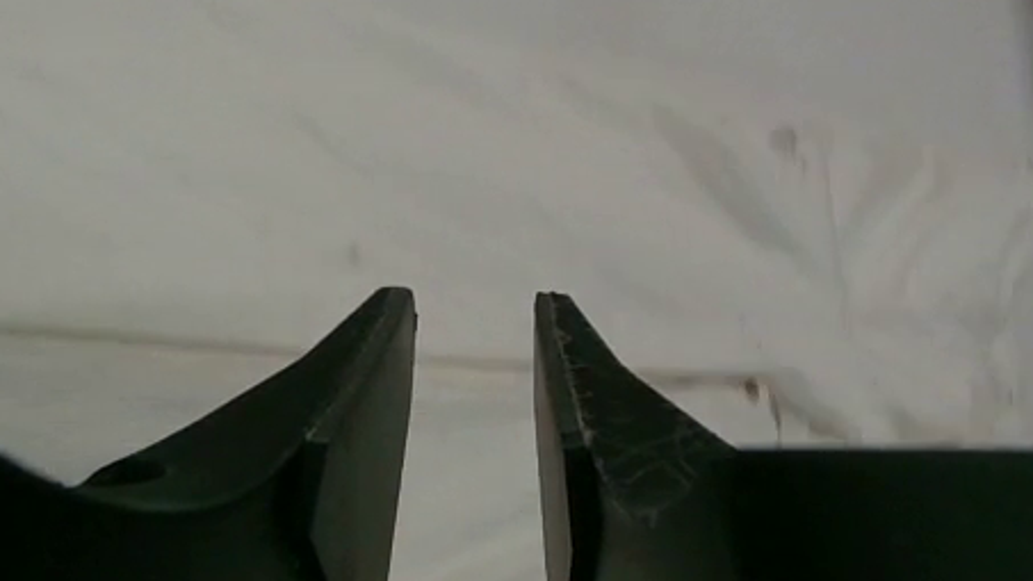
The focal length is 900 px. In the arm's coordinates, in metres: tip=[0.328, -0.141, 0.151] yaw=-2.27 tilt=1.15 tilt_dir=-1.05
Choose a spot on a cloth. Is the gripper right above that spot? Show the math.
Cloth: at (249, 112)
Spot straight below the gripper: (203, 323)
Offset right in the picture ≈ 0.010 m
Offset up in the picture ≈ 0.063 m
Picture right, in the arm's axes = (cos(yaw), sin(yaw)) = (cos(-2.27), sin(-2.27)) = (-0.644, -0.765)
Picture up, in the arm's axes = (-sin(yaw), cos(yaw)) = (0.765, -0.644)
Move = offset right * picture right + offset up * picture up = 0.010 * (-0.644, -0.765) + 0.063 * (0.765, -0.644) = (0.042, -0.048) m
Goal = tip + move = (0.328, -0.141) + (0.042, -0.048) = (0.370, -0.189) m
Distance to move = sqrt(0.042^2 + (-0.048)^2) = 0.064 m
Lined up (within 0.02 m)? 0.064 >= 0.02, so no
